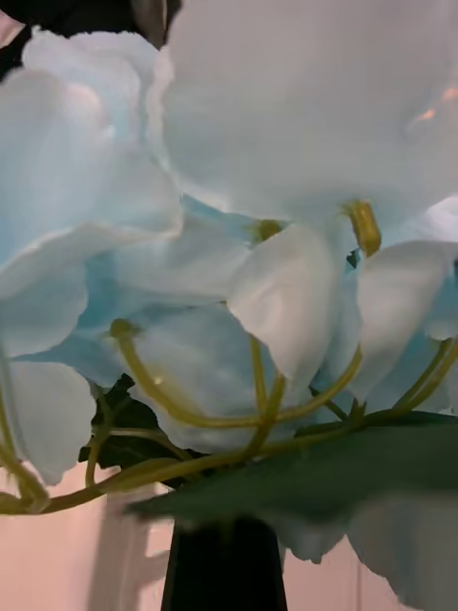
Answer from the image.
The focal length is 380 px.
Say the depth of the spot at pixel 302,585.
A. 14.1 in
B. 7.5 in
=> B
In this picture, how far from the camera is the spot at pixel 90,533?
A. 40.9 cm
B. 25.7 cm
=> B
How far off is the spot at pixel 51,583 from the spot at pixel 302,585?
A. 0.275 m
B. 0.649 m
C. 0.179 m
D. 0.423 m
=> C
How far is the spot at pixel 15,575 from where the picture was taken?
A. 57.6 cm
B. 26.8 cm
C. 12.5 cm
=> B
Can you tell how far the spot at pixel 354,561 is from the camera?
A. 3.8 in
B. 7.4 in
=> B
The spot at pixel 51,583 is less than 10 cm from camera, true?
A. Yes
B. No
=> B
